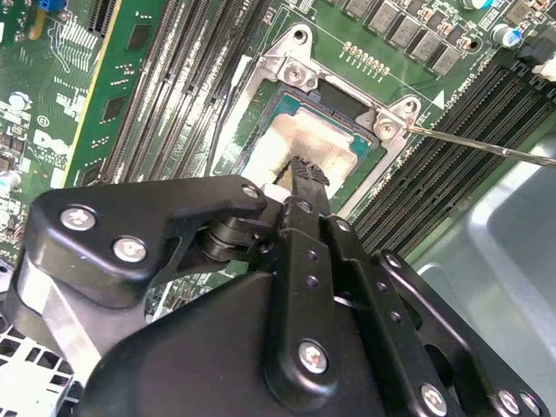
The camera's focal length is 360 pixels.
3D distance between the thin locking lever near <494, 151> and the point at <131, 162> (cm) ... 14.8
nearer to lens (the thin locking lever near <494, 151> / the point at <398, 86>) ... thin locking lever near <494, 151>
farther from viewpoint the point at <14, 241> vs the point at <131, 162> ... point at <14, 241>
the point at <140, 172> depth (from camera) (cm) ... 17.1
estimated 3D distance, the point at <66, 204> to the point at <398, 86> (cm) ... 13.2
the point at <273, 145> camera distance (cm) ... 15.8
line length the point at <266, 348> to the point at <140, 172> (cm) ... 13.1
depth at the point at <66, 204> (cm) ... 7.0
